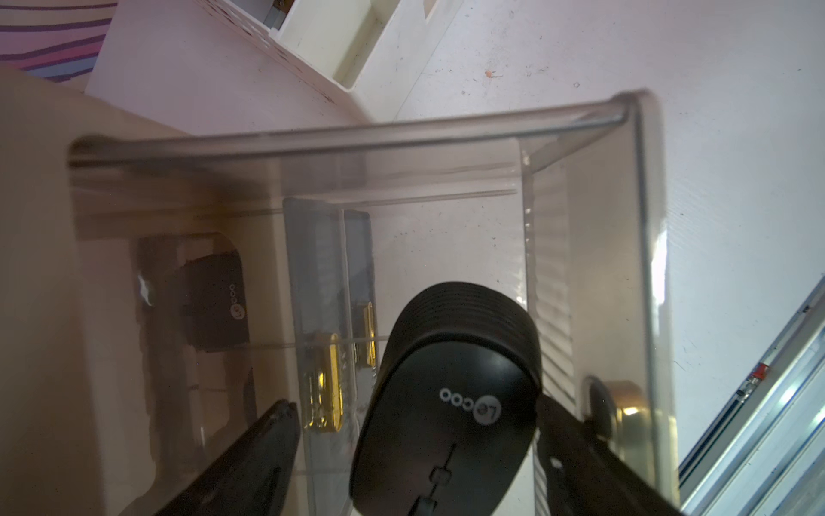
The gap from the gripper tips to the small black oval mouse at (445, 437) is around 1.3 cm.
